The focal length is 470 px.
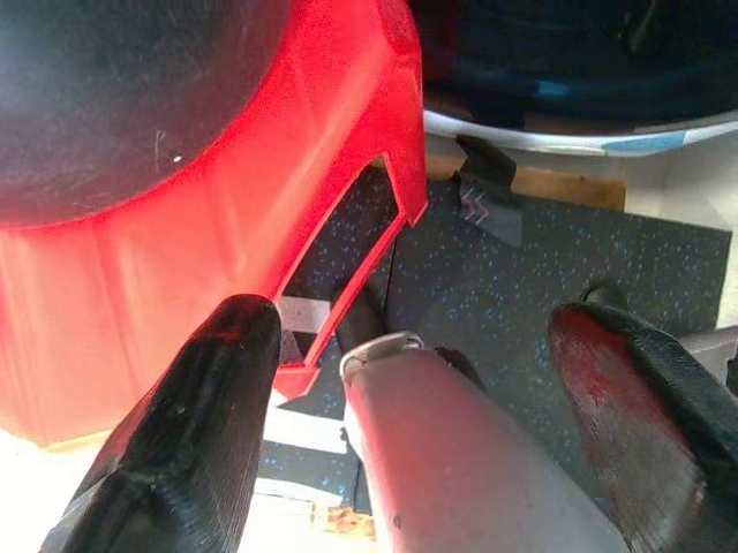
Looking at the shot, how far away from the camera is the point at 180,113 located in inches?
6.20

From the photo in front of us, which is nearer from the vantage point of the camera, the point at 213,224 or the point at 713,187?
the point at 213,224

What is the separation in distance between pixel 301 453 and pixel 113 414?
50.8 cm

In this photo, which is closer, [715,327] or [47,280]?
[47,280]

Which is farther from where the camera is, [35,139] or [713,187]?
[713,187]

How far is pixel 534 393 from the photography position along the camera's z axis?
67.7 centimetres

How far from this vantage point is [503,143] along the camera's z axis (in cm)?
72.2

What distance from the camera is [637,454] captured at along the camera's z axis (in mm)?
71

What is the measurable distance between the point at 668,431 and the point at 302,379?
22.89 inches

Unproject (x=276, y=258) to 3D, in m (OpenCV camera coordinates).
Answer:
(-0.044, -0.008, 0.218)

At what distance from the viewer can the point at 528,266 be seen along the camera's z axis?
2.191ft

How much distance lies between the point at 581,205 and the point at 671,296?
190 mm

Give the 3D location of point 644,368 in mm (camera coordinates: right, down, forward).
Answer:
(41, 14, 70)

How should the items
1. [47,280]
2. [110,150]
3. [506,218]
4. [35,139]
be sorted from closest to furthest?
[35,139]
[110,150]
[47,280]
[506,218]

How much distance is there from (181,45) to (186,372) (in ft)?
0.350

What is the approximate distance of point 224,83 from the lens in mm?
168

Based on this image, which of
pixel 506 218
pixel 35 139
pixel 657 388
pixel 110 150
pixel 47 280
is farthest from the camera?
pixel 506 218

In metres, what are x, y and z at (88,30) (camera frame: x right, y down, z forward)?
(-0.065, -0.056, 0.107)

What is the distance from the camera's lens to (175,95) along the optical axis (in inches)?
5.79

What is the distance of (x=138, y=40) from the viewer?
119mm

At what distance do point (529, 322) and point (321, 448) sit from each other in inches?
13.84

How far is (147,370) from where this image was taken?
207 mm

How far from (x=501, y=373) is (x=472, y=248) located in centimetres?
18.6
